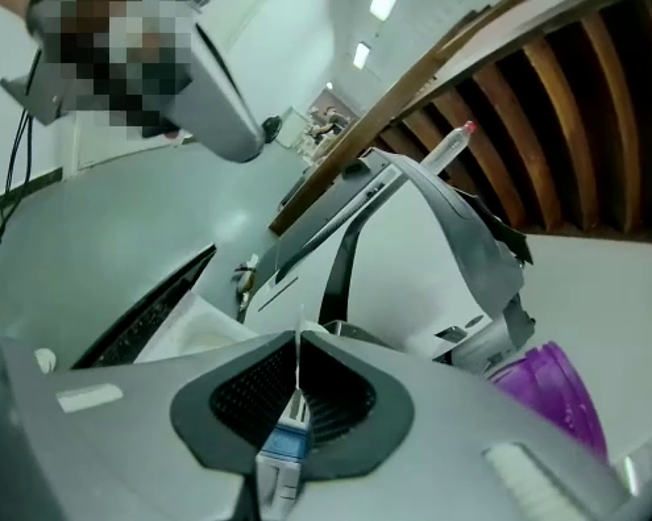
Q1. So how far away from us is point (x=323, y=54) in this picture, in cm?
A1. The camera sees point (x=323, y=54) at a depth of 228.3 cm.

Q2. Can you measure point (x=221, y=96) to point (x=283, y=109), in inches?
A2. In the real scene, point (x=221, y=96) and point (x=283, y=109) are separated by 160.6 in, point to point.

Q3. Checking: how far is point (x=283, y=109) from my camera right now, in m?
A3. The distance from the camera to point (x=283, y=109) is 3.025 m.

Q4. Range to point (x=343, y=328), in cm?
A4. From the viewpoint of this photo, point (x=343, y=328) is 20.6 cm away.

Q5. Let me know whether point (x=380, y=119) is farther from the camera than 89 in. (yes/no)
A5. no

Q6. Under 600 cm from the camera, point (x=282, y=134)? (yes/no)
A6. yes

